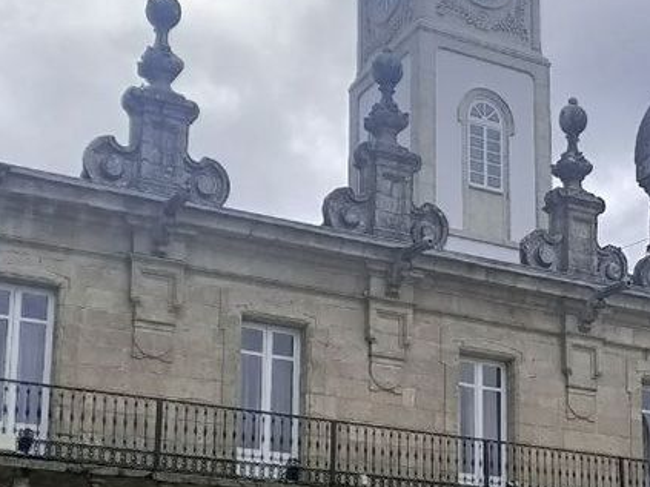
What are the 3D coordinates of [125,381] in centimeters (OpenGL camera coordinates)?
(-224, -156, -1916)

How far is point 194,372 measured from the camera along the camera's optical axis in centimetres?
1961

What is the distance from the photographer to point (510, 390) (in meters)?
21.8

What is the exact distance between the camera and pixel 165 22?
806 inches

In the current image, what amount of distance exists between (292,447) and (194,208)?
9.98 feet

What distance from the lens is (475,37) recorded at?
30.5 metres

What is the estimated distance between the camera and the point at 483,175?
29436mm

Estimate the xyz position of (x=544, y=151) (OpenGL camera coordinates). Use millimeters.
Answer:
(3981, 1671, -30317)

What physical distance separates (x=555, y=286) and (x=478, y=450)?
2513 millimetres

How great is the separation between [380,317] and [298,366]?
1264mm

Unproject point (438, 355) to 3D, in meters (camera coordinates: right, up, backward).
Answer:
(1.44, -1.42, -21.30)

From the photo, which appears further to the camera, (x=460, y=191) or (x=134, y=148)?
(x=460, y=191)

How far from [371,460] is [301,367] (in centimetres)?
139

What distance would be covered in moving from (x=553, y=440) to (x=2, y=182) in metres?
7.79

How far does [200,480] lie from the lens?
18199 millimetres

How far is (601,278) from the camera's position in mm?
22659

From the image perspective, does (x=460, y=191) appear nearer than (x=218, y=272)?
No

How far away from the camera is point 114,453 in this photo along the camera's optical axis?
1843 cm

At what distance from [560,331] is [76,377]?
679 cm

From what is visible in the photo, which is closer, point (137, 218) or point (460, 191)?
point (137, 218)

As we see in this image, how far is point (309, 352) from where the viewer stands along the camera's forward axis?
20.4 m
